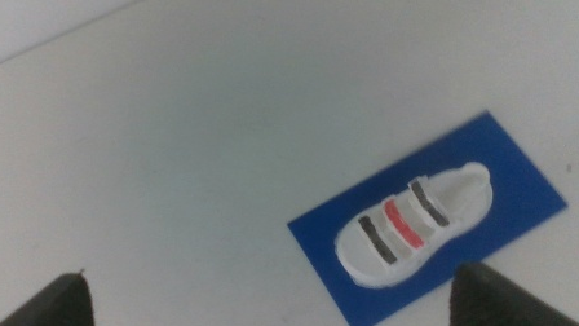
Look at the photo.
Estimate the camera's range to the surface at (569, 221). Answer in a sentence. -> The surface at (569, 221) has a depth from the camera of 457 mm.
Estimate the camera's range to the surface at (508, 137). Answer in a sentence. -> The surface at (508, 137) has a depth from the camera of 504 mm.
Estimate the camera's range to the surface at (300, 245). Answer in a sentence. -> The surface at (300, 245) has a depth from the camera of 468 mm.
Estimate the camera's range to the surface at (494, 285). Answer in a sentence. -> The surface at (494, 285) has a depth from the camera of 104 mm.
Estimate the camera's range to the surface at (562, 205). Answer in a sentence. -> The surface at (562, 205) has a depth from the camera of 464 mm.
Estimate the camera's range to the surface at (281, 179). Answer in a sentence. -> The surface at (281, 179) has a depth from the camera of 500 mm.
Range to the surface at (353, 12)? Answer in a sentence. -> The surface at (353, 12) lies at roughly 580 mm from the camera.
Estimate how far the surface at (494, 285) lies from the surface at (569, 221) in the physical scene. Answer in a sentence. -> The actual distance between the surface at (569, 221) and the surface at (494, 285) is close to 396 mm.
